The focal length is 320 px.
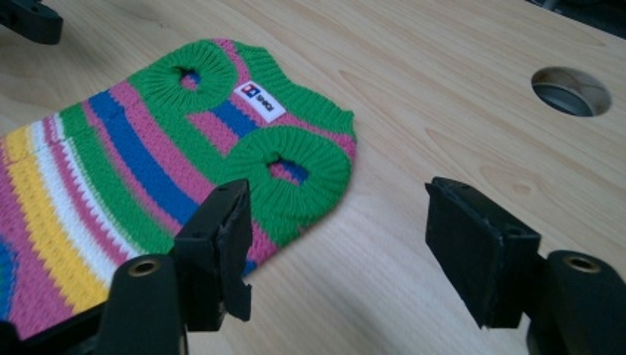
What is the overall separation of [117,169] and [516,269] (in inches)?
7.47

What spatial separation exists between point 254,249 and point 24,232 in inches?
4.54

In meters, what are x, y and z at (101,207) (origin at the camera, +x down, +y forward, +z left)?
(0.016, 0.165, 0.109)

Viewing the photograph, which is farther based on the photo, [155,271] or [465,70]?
[465,70]

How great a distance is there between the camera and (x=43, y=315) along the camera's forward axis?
0.449 ft

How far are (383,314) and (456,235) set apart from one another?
2.94 inches

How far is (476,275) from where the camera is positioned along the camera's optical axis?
0.252 feet

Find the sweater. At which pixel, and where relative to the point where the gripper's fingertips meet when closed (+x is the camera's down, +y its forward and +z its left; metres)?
(146, 157), offset (-0.018, 0.070, 0.103)

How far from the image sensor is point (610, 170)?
18.4 cm

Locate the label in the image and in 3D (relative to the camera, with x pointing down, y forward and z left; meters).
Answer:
(262, 101), at (-0.048, 0.204, 0.032)

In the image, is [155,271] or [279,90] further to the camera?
[279,90]

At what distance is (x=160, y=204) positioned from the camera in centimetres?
16.5

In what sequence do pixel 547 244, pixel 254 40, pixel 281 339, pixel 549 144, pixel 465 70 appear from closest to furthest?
pixel 281 339 → pixel 547 244 → pixel 549 144 → pixel 465 70 → pixel 254 40

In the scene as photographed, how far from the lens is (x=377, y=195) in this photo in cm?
17.7

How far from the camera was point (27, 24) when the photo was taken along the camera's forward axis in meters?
0.184

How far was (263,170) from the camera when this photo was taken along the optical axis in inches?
6.94

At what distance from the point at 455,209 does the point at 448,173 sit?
108 millimetres

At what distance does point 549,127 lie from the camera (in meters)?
0.202

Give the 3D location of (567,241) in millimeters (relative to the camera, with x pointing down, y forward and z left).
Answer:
(33, 161, -129)
